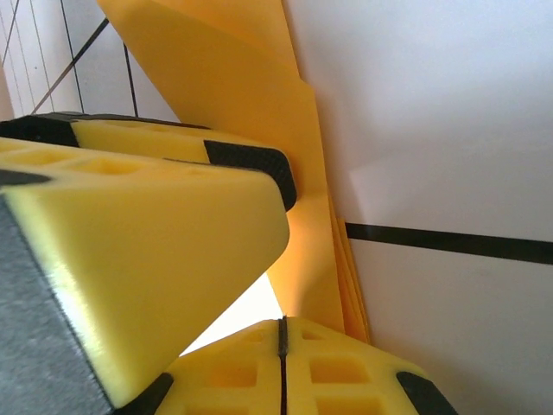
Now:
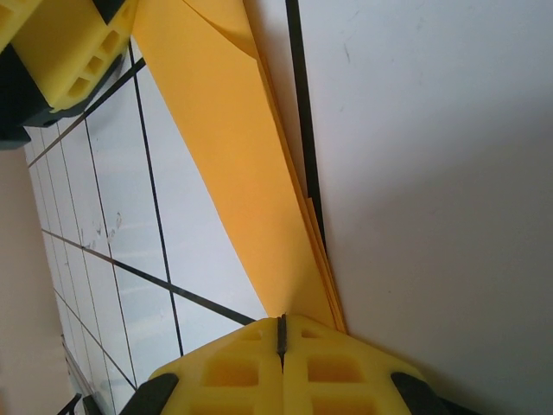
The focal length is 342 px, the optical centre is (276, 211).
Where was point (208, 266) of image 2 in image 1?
hidden
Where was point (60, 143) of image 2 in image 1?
[51, 98]
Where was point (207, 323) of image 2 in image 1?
hidden
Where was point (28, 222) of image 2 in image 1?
hidden
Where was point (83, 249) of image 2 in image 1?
hidden
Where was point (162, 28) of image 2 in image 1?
out of view
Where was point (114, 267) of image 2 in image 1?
hidden
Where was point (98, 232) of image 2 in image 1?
hidden
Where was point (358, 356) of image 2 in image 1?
on the gripper
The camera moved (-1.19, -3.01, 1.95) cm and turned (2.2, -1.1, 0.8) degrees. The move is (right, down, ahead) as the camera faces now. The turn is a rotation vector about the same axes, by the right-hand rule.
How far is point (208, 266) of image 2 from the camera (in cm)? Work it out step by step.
In image 1: hidden, so can't triangulate
Depth by eye ~ 12.9 cm
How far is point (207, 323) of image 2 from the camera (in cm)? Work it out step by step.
In image 1: hidden, so can't triangulate
Depth by eye ~ 13.9 cm
